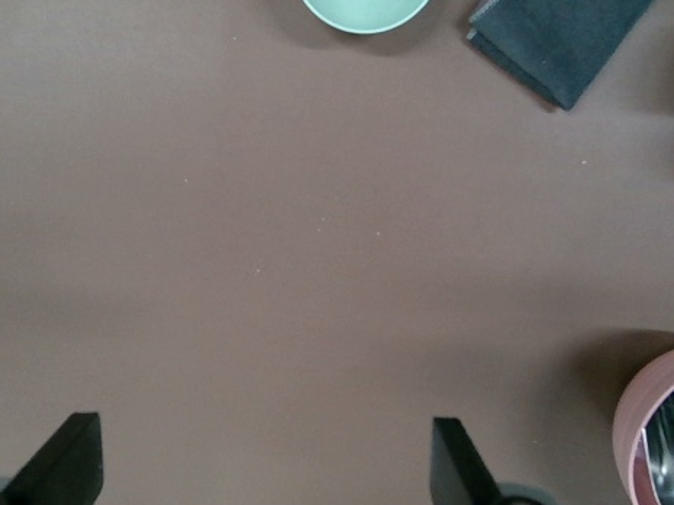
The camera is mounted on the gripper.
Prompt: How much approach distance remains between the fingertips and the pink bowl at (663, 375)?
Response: Estimated 28.0 centimetres.

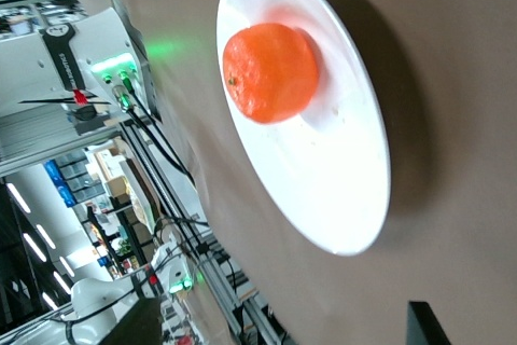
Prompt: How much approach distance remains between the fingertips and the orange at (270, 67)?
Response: Estimated 12.6 centimetres.

